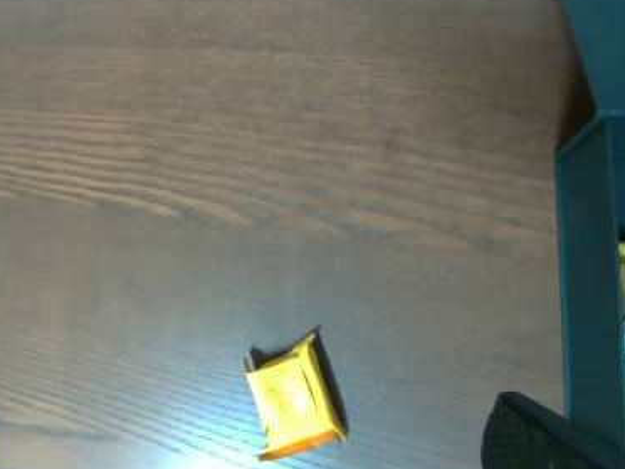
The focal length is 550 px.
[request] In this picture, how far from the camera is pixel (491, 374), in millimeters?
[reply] 391 millimeters.
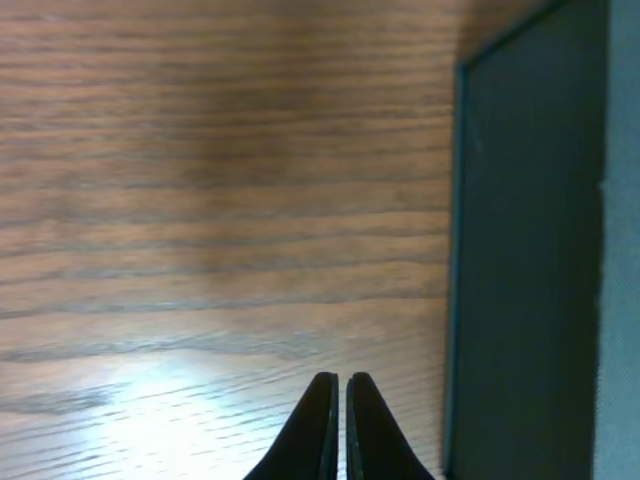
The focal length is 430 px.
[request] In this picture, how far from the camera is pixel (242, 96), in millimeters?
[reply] 168 millimeters.
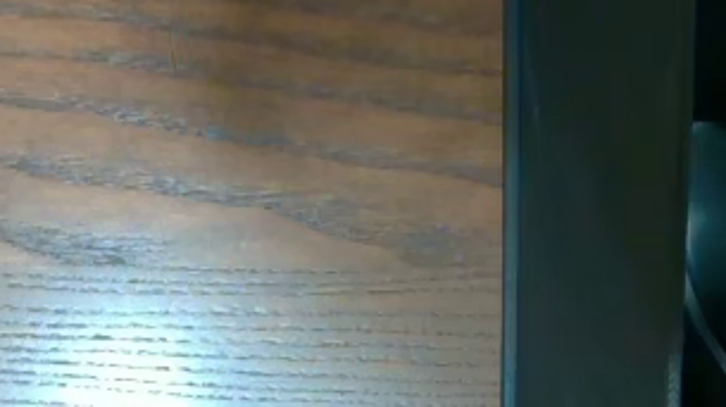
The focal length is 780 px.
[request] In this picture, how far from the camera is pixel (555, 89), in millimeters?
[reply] 159 millimeters.
